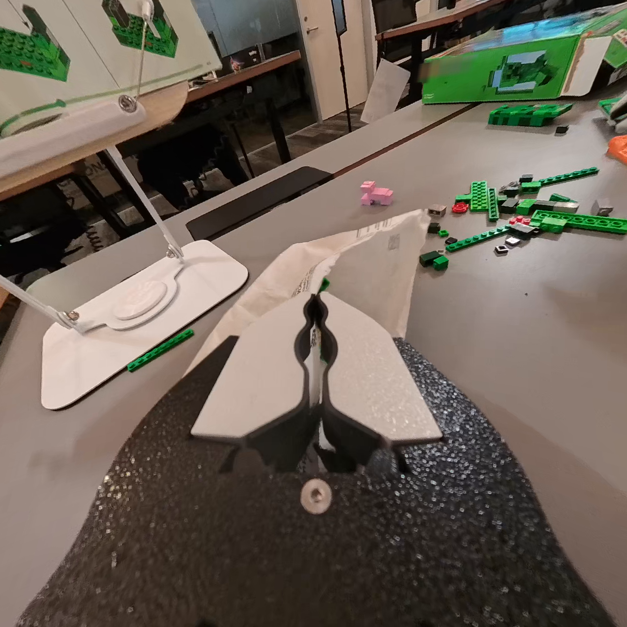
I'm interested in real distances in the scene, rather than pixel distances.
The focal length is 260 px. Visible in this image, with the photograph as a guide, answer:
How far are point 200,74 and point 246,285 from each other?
204 millimetres

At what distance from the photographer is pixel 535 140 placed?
357 millimetres

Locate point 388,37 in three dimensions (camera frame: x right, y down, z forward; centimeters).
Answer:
(59.8, -220.5, 209.8)

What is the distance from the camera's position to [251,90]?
4.464 feet

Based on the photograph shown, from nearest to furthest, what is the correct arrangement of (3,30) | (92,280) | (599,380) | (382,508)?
(382,508) → (599,380) → (3,30) → (92,280)

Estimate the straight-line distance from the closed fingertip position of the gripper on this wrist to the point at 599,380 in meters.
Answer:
0.167

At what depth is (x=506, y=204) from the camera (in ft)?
0.871

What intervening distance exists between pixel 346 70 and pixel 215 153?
3452 millimetres

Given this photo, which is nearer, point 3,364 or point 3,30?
point 3,30

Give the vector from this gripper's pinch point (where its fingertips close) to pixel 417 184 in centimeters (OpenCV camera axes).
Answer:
(14.0, -16.6, 21.2)

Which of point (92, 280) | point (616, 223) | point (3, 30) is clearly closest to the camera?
point (3, 30)

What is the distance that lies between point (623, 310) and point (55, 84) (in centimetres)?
42.3

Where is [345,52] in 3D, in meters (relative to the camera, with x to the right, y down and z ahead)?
(0.422, -3.453, 3.483)

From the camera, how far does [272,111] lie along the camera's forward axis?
1729 mm

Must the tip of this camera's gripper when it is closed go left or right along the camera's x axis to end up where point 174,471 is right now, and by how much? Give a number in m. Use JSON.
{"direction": "left", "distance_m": 0.030}

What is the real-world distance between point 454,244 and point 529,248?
2.32 inches

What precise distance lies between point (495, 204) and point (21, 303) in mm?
652

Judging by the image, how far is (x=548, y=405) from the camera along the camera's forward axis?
146 millimetres

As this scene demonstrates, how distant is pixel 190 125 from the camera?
130.7 centimetres

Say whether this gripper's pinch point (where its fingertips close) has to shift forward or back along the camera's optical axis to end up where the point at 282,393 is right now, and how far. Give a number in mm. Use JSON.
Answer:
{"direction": "back", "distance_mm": 69}

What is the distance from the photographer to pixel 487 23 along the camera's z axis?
1854 mm

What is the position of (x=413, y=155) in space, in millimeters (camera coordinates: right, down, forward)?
(161, -255, 424)

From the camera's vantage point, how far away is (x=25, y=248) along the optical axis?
1565 mm

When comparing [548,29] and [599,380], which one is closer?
[599,380]

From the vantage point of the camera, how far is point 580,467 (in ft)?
0.412

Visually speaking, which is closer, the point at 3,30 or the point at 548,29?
the point at 3,30

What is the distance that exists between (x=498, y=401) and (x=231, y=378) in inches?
6.12
